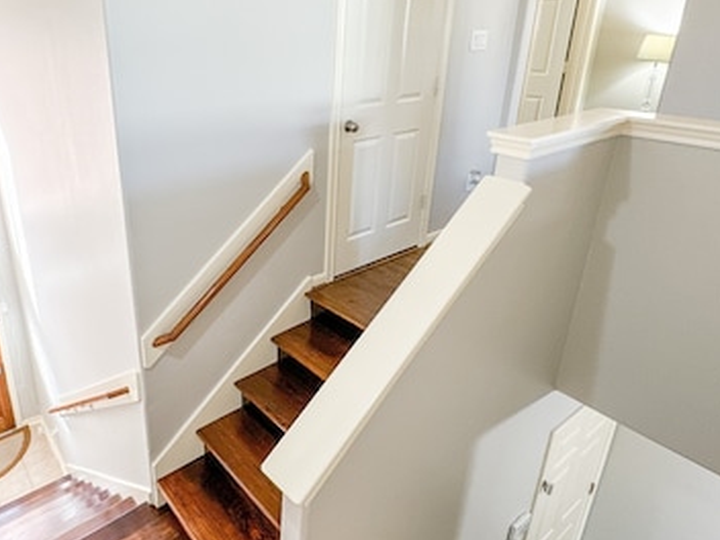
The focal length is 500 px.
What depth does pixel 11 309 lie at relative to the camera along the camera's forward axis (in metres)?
3.96

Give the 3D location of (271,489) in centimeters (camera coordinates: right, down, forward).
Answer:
(-41, 92, 218)

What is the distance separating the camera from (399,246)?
3.19 m

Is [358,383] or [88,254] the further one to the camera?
[88,254]

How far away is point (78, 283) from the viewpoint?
240 cm

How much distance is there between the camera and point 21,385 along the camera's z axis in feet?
14.3

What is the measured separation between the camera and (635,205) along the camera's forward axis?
2138 millimetres

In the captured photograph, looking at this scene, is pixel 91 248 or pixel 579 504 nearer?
pixel 91 248

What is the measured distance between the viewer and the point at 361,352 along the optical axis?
1459 millimetres

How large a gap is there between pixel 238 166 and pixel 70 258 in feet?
3.72

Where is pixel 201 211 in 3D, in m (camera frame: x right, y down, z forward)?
(-0.69, -0.25, 2.00)

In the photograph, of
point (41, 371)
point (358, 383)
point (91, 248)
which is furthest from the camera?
point (41, 371)

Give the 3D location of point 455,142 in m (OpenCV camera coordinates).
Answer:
(0.55, -0.84, 3.33)

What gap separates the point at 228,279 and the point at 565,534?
309 cm

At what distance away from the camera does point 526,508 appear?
2.97 m

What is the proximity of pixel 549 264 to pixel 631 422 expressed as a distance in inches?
34.7

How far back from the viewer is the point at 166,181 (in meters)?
1.81

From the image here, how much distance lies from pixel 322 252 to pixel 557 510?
2167 millimetres

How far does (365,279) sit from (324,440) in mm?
1573

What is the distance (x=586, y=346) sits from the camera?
246cm

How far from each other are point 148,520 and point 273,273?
1.28 meters

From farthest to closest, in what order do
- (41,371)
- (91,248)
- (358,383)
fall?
1. (41,371)
2. (91,248)
3. (358,383)

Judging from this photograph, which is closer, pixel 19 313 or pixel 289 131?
pixel 289 131
